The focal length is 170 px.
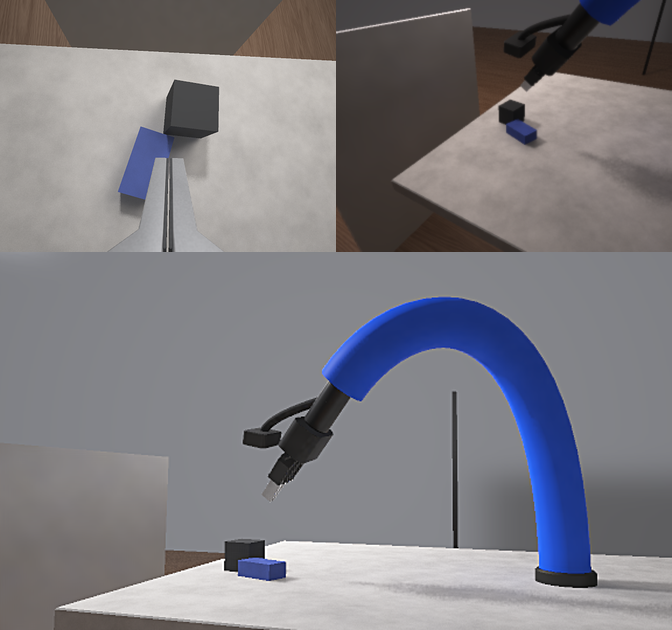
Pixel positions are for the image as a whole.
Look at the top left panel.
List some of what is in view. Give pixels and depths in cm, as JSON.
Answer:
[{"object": "block", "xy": [144, 161], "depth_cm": 18.0}, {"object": "cube", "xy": [191, 109], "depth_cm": 17.5}]

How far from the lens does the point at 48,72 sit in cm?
20.6

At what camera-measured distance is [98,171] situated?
193 millimetres

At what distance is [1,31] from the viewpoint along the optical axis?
84.8 cm

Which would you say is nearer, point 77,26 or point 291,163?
point 291,163

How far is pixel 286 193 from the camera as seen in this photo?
22.8cm

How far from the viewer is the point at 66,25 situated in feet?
2.062

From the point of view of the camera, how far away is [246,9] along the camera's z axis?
2.000ft

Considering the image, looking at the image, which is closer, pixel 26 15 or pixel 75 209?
pixel 75 209

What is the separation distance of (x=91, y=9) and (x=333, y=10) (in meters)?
1.785

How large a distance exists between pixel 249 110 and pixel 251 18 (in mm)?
597

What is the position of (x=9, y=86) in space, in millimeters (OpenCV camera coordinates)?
(-180, -45, 195)

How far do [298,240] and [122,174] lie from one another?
0.236 m

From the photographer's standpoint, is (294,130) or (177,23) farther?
(177,23)

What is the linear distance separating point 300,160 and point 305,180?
2.8 cm

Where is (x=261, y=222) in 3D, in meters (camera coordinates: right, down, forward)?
(0.116, 0.120, 0.214)

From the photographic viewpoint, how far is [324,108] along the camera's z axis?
0.883 feet

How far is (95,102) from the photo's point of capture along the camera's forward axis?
209mm
